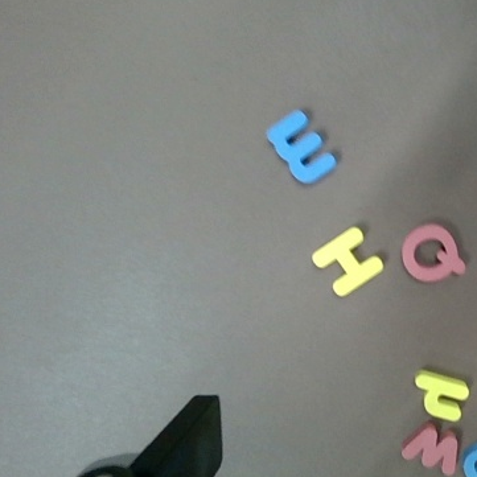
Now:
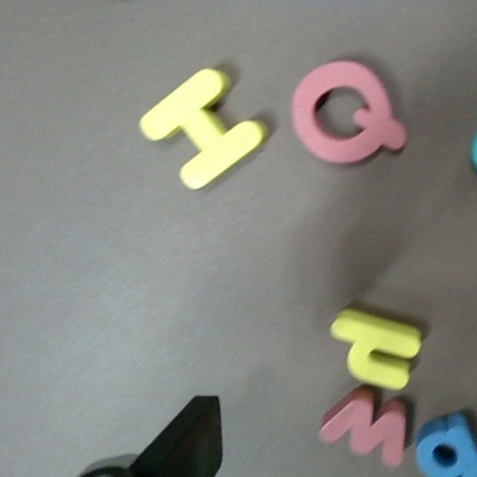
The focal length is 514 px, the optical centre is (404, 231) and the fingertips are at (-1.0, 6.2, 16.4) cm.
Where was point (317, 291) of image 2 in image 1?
[408, 358]
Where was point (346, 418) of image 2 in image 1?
[420, 441]
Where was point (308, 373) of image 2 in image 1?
[399, 411]
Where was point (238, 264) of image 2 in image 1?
[363, 342]
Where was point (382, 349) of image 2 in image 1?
[445, 394]
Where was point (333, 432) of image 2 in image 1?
[411, 452]
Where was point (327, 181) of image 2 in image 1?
[417, 292]
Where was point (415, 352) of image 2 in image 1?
[465, 396]
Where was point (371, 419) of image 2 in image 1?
[436, 442]
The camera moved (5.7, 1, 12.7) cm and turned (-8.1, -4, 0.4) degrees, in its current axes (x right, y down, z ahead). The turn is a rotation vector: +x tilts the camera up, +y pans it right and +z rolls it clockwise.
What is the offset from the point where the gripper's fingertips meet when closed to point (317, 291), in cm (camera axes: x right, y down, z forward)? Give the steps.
Same point in image 1: (408, 358)
Lens distortion: small
Corrected for the turn = (408, 358) rotated by (8.1, 4, -0.4) degrees = (444, 283)
Parallax in x = 444 − 317 = 127 px
Pixels from centre = 444 − 404 = 40 px
Depth = (focal length × move right − pixels from centre × move ahead) / parallax = (514 × 5.7 − 40 × 12.7) / 127 = (2929.8 − 508) / 127 = 2421.8 / 127 = 19.1 cm
Right of the camera = (x − centre x) × depth / focal length = (317 − 404) × 19.1 / 514 = -3.2 cm
Down from the camera = (y − centre y) × depth / focal length = (291 − 231) × 19.1 / 514 = 2.2 cm
Offset = (right, down, depth) − fingertips = (-3.2, 2.2, 19.1) − (-1.0, 6.2, 16.4) = (-2.2, -4.0, 2.7) cm
Is that point where the fingertips would close? no
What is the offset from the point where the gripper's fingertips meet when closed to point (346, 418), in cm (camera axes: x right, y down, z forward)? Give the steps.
Same point in image 1: (420, 441)
Lens distortion: small
Corrected for the turn = (420, 441) rotated by (8.1, 4, -0.4) degrees = (456, 361)
Parallax in x = 456 − 346 = 110 px
Pixels from centre = 456 − 404 = 52 px
Depth = (focal length × move right − pixels from centre × move ahead) / parallax = (514 × 5.7 − 52 × 12.7) / 110 = (2929.8 − 660.4) / 110 = 2269.4 / 110 = 20.6 cm
Right of the camera = (x − centre x) × depth / focal length = (346 − 404) × 20.6 / 514 = -2.3 cm
Down from the camera = (y − centre y) × depth / focal length = (418 − 231) × 20.6 / 514 = 7.5 cm
Offset = (right, down, depth) − fingertips = (-2.3, 7.5, 20.6) − (-1.0, 6.2, 16.4) = (-1.3, 1.3, 4.2) cm
Is that point where the fingertips would close? no
